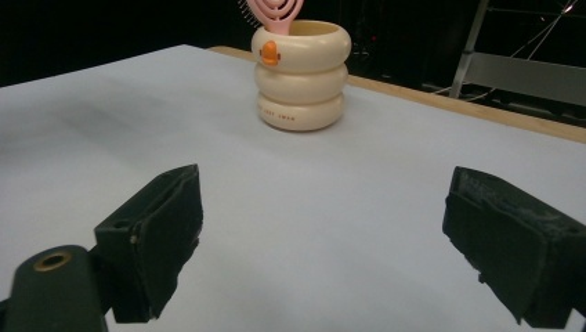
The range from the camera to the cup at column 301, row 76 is 29 cm.
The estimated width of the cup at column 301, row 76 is 10 cm.
